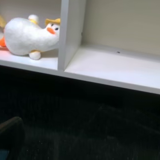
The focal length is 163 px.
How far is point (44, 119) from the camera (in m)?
0.316
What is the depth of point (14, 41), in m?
0.318
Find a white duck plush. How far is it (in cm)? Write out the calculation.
Pixel: (35, 36)
Edges: (16, 54), (21, 18)
Size in the image = sqrt((21 - 16)**2 + (54 - 18)**2) = 36 px
Real size ~ 7.5 cm
Depth = focal length * real size / size in the image = 163 * 7.5 / 36 = 34.0 cm
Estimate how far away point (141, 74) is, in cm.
36.2
